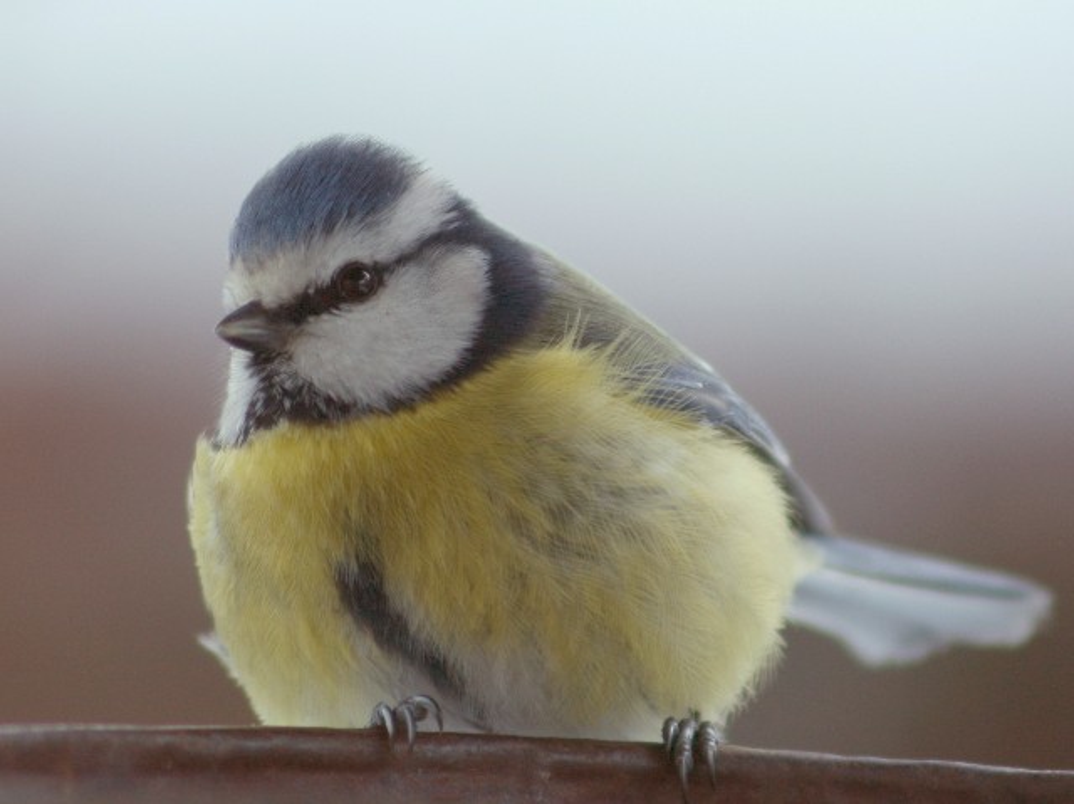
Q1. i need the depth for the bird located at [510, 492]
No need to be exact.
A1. Relative to the camera, the bird located at [510, 492] sits at a depth of 21 cm.

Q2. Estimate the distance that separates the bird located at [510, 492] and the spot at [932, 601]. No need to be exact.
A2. distance from the bird located at [510, 492] to the spot at [932, 601] is roughly 8 cm

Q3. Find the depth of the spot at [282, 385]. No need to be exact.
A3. The spot at [282, 385] appears at a camera distance of 22 cm.

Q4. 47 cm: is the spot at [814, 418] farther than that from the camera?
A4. no

